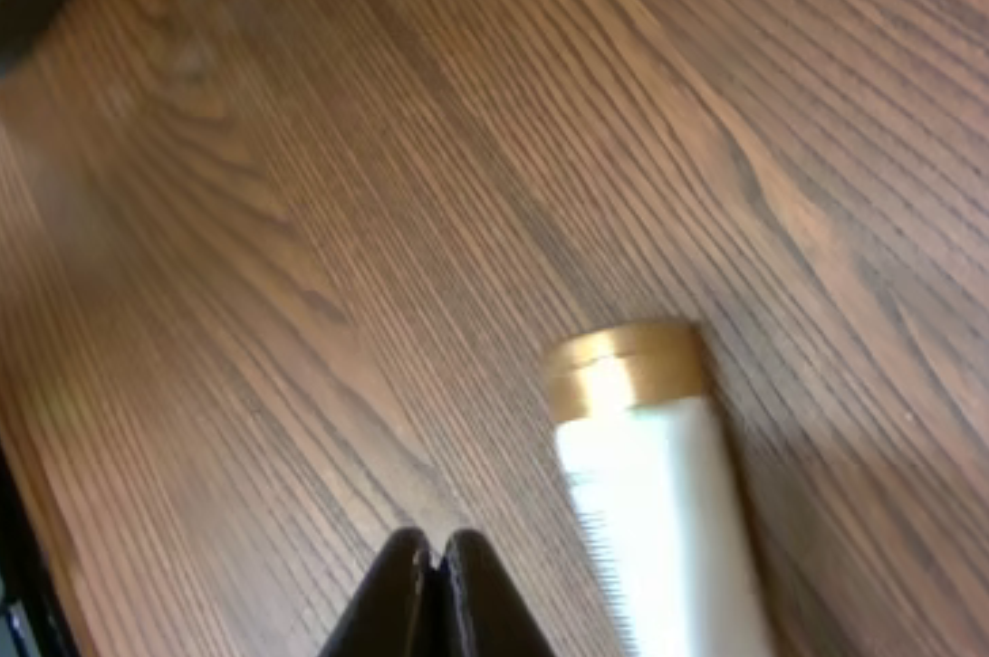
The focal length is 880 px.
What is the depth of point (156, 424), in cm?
40.1
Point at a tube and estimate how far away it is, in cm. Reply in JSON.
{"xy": [642, 449], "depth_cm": 25.8}
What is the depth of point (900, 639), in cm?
25.7
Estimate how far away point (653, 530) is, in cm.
25.5
